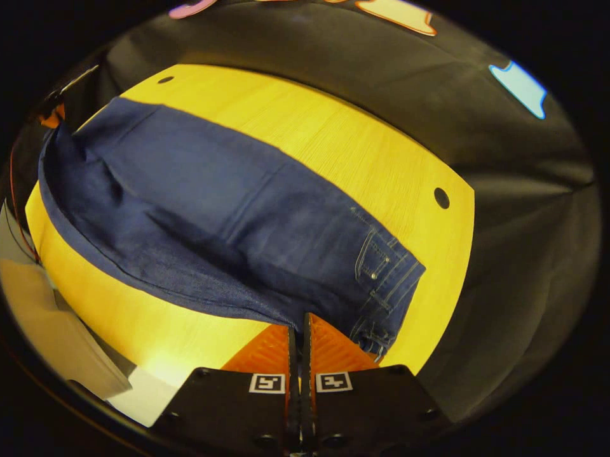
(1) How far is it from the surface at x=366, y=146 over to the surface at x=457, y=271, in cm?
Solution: It's about 32.0 centimetres.
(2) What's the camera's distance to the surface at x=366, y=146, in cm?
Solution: 32.3 centimetres from the camera.
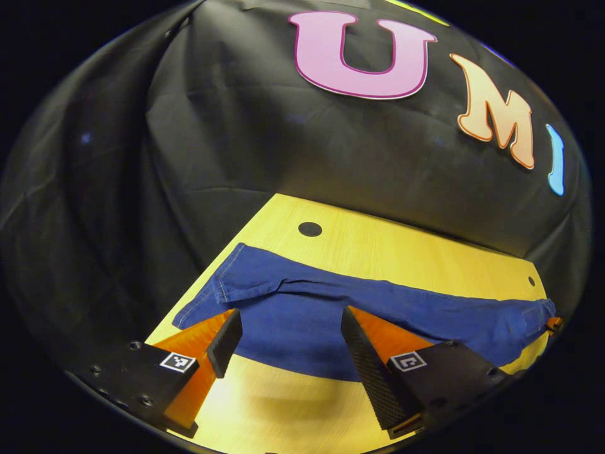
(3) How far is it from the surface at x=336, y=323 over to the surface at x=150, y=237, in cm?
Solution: It's about 62.7 centimetres.
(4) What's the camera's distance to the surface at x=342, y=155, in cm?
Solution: 41.2 centimetres from the camera.
